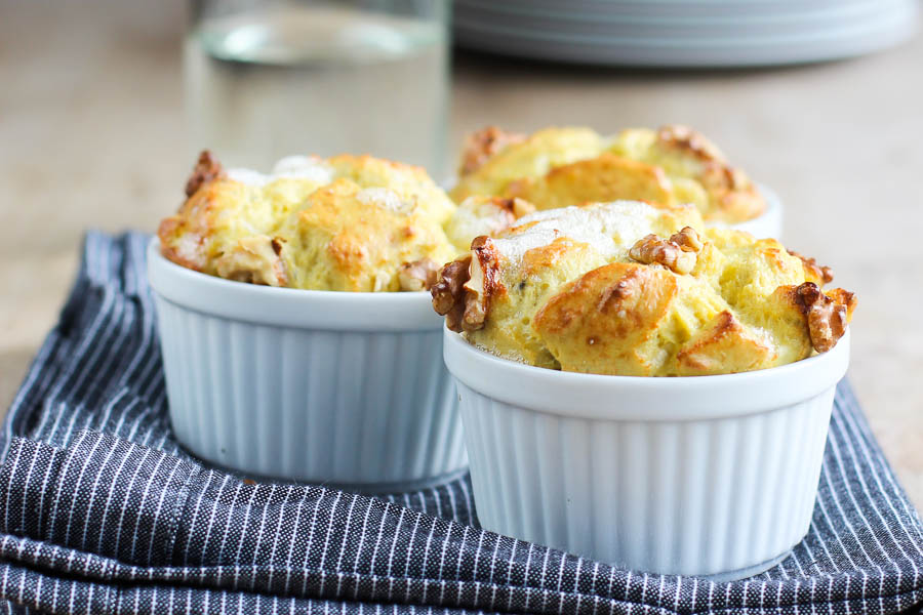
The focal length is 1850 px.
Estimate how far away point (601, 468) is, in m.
0.415
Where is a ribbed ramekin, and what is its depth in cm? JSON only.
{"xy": [648, 459], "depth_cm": 41.3}
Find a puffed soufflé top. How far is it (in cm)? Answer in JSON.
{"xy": [638, 293], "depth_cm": 41.0}
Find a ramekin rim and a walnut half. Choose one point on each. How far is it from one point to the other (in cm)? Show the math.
Ramekin rim: at (643, 386), depth: about 40.3 cm
Walnut half: at (468, 287), depth: about 42.1 cm
Difference in the image plane: about 4.4 cm
Depth difference = 42.1 - 40.3 = 1.8 cm
Straight-line distance = sqrt(difference in the image plane^2 + depth difference^2) = sqrt(4.4^2 + 1.8^2) = 4.8 cm
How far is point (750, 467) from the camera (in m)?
0.420
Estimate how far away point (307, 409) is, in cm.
48.0
